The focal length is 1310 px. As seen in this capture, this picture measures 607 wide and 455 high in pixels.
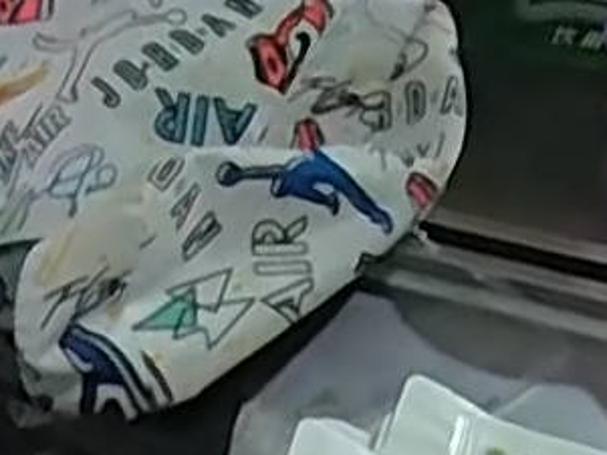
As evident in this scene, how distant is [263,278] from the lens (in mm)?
591

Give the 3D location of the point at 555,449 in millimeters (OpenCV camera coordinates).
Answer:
(106, 94, 570)

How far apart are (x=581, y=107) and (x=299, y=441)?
448 mm

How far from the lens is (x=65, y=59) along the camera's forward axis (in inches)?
27.71

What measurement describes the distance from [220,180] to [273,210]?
1.14 inches

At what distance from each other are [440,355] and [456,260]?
2.75 inches

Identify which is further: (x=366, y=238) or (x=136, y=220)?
(x=366, y=238)

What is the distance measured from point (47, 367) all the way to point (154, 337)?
4.7 centimetres

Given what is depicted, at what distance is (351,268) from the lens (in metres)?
0.612

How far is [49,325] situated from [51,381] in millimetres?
26

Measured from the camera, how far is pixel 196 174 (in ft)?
1.875

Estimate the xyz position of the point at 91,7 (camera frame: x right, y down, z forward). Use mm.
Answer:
(-120, -125, 733)

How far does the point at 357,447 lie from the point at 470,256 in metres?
0.184

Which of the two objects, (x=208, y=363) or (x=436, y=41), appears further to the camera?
(x=436, y=41)

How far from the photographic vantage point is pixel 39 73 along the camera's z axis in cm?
70.5

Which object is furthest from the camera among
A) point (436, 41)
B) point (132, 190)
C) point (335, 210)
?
point (436, 41)

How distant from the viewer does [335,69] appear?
0.681 meters

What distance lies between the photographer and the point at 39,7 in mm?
750

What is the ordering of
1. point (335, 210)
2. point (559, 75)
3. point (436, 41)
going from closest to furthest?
point (335, 210)
point (436, 41)
point (559, 75)

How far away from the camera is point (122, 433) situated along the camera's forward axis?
54.8cm

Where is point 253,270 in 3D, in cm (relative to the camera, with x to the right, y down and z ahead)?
(-2.3, 1.9, 58.9)

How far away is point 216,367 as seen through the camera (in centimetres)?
56.8
